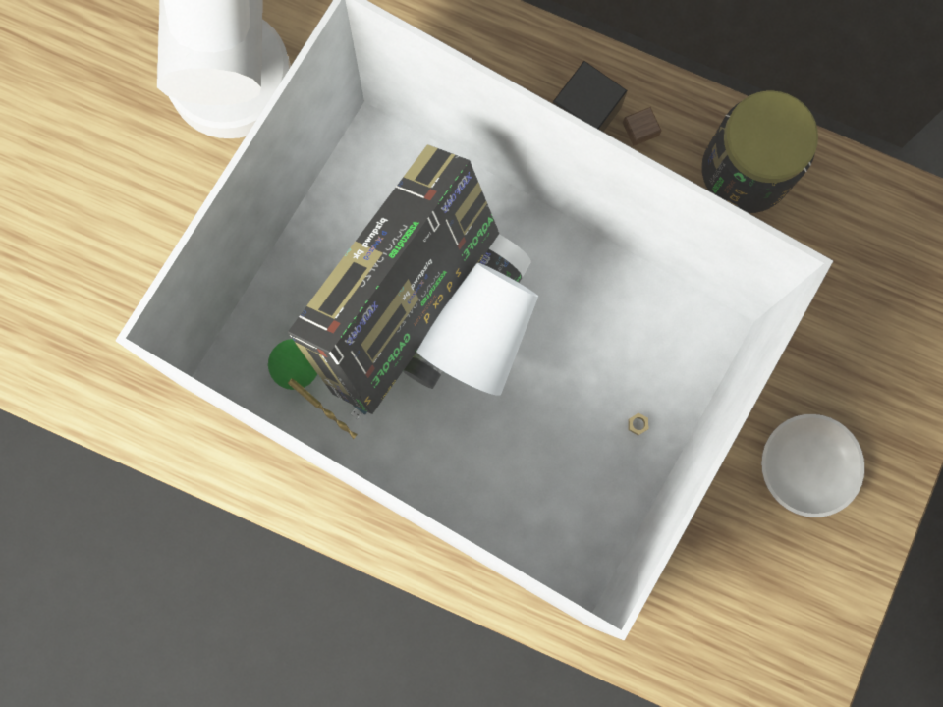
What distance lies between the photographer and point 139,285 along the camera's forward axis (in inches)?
44.75

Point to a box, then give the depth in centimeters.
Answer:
[396,279], 95.9 centimeters

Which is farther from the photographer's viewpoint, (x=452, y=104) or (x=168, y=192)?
(x=168, y=192)

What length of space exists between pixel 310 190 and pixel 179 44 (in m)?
0.180

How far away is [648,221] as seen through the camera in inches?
41.08

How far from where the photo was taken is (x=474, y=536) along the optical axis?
110.2cm

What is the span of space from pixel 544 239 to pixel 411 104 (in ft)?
0.536

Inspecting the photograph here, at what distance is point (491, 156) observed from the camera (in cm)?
111.0

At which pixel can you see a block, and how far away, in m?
[591,96], 1.122 m

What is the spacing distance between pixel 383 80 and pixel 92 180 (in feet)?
0.912

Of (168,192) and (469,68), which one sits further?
(168,192)

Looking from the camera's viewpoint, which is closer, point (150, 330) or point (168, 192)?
point (150, 330)

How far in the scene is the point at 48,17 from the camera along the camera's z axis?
1.175 meters

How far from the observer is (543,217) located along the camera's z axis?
1.148 meters

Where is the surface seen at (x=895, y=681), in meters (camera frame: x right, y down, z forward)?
(0.458, 0.355, 1.428)

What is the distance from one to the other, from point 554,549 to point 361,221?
0.326 m

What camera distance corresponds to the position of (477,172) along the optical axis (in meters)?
1.154

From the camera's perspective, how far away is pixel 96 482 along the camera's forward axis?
1853mm

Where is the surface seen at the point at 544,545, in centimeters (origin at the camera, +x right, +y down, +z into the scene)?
(6.1, 16.0, 110.2)
